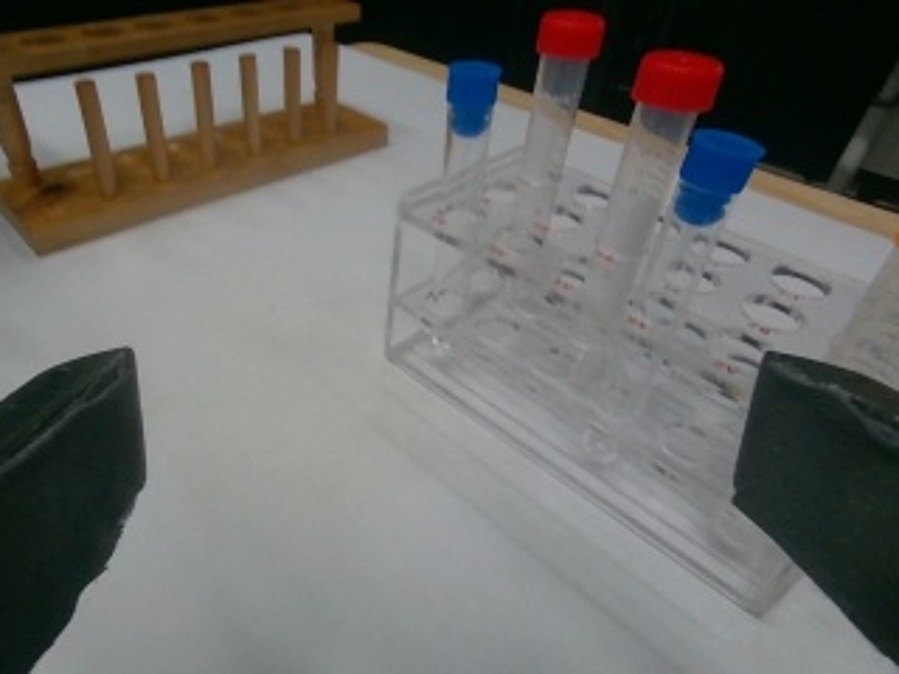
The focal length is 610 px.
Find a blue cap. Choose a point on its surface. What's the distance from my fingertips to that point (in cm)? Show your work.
Where the fingertips would meet: pixel (423, 371), depth ≈ 11.2 cm
Blue cap: pixel (473, 77), depth ≈ 18.2 cm
Forward = object depth − fingertip depth = 18.2 − 11.2 = 7.0 cm
Right of the fingertips ≈ 2.0 cm
Down from the fingertips ≈ -8.4 cm
Distance = √(forward² + right² + down²) = √(7.0² + 2.0² + (-8.4)²) = 11.1 cm
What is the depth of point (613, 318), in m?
0.171
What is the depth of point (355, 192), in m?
0.376
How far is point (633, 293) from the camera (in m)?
0.180
